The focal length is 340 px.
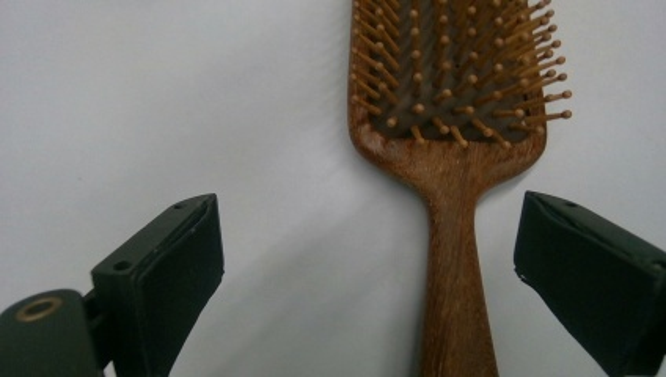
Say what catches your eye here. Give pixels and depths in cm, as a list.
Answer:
- brush handle [456,266]: 12.1 cm

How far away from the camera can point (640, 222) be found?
14.2 cm

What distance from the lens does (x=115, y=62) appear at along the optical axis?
0.164m

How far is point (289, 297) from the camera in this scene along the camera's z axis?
0.431 ft

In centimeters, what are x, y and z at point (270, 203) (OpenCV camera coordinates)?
(-2.6, 0.6, 14.3)

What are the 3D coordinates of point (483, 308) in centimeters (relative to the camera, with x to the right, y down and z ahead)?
(5.2, 4.2, 11.8)

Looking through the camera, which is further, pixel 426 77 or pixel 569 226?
pixel 426 77

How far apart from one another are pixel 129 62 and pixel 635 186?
238mm

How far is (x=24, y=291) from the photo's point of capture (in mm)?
131

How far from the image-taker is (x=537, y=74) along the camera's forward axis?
0.143 m

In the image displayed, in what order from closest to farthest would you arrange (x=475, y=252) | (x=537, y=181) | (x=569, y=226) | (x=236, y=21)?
(x=569, y=226) → (x=475, y=252) → (x=537, y=181) → (x=236, y=21)

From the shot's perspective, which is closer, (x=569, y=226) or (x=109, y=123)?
(x=569, y=226)

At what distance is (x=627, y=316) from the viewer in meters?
0.063

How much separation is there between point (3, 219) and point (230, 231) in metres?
0.094

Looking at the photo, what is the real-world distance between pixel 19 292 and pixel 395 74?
0.172 m

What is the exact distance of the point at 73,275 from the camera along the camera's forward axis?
0.133 m

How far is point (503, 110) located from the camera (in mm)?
135

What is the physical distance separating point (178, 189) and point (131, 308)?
0.306 feet
